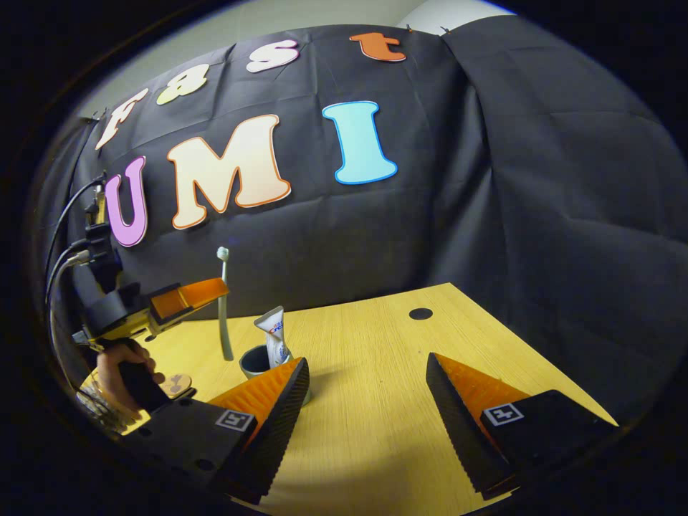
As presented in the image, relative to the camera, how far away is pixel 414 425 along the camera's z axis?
0.207 m

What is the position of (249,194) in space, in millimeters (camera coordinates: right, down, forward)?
(-251, -189, 554)

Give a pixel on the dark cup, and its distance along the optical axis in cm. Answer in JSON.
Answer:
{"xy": [256, 362], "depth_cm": 29.6}

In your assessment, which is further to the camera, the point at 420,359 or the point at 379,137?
the point at 379,137

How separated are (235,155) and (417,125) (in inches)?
20.27

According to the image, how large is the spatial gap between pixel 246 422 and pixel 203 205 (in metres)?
0.639

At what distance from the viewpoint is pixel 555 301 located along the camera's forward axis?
43.3cm

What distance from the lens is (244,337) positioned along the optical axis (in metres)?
0.507

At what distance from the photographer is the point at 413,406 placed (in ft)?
0.790

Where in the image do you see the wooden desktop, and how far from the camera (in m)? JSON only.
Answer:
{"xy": [373, 373], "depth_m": 0.332}

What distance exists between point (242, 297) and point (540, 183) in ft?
2.987

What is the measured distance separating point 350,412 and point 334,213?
499 millimetres

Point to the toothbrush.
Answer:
(223,308)

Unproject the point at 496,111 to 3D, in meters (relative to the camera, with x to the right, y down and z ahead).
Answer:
(0.444, -0.522, 0.445)

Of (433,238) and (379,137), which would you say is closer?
(379,137)

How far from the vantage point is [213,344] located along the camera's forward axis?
48.2cm

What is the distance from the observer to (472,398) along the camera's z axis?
0.077 m

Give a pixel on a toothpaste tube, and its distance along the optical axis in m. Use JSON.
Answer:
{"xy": [274, 333], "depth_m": 0.283}

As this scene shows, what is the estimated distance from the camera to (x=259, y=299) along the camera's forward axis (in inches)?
24.64

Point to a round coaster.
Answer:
(174, 385)

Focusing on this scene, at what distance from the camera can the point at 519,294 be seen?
0.579 m

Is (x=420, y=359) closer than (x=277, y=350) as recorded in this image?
No
